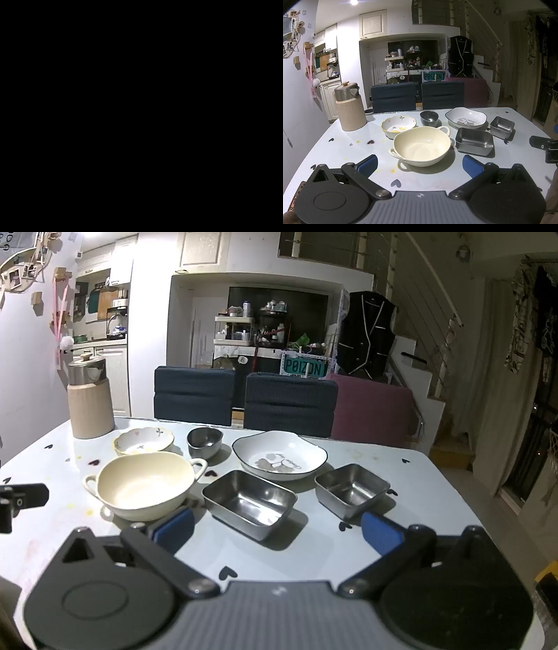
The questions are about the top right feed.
Distance from camera to the scalloped floral bowl at 398,126: does it exceed 40 cm?
Answer:
yes
For this image, is the camera closer to the pale blue heart-patterned desk at 334,151 or not, when compared with the white dark-rimmed dish at 466,118?
Answer:
yes
the depth at the cream two-handled ceramic bowl at 422,146? Answer in centimetres.
Answer:
45.5 cm
What's the camera depth reading for the steel lid at 346,93? Answer in centimetres.
Answer:
49.8 cm
Depth estimate for the point at 472,90, please. Answer in centimetres.
Answer:
195.1 cm
